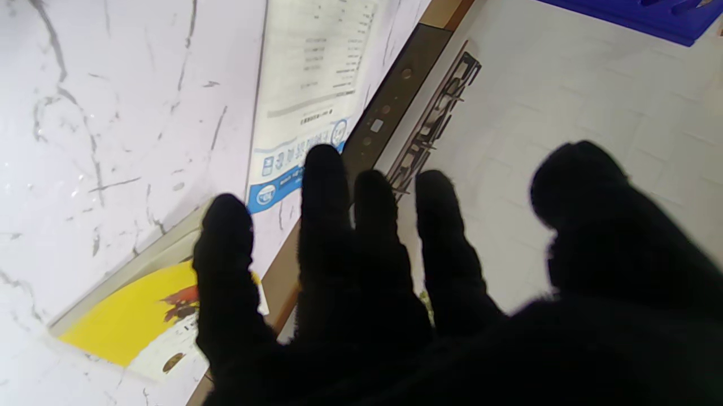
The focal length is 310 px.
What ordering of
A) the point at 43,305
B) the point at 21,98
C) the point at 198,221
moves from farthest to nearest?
the point at 198,221 > the point at 43,305 > the point at 21,98

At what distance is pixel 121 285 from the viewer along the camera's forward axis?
247mm

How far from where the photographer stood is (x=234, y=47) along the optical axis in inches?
9.35

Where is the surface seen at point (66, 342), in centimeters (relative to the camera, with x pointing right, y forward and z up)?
(-21.2, 22.3, -10.3)

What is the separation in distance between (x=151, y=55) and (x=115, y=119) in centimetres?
4.5

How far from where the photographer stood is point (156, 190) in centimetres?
23.7

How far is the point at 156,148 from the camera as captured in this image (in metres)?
0.220

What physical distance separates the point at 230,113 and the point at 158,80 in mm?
74

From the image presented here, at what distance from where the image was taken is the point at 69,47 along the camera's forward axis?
14.7 centimetres

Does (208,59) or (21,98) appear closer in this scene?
(21,98)

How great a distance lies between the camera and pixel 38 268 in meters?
0.183

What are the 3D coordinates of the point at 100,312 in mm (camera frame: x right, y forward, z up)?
(-198, 238, -85)

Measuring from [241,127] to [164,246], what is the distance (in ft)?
0.419

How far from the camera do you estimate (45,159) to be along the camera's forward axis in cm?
16.1

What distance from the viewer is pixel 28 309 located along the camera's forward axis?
18.8 cm

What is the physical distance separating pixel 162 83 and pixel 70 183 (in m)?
0.082

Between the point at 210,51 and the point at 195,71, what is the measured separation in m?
0.019

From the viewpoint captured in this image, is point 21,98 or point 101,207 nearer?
point 21,98

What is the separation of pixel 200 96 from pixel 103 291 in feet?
0.548

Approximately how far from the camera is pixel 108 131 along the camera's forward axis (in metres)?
0.184

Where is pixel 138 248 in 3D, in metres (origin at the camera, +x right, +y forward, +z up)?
(-0.174, 0.248, -0.037)

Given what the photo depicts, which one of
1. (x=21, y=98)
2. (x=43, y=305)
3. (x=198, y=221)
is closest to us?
(x=21, y=98)
